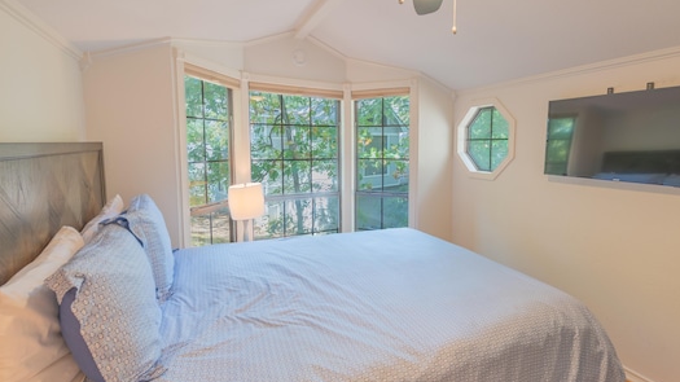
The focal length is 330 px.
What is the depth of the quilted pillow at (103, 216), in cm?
175.2
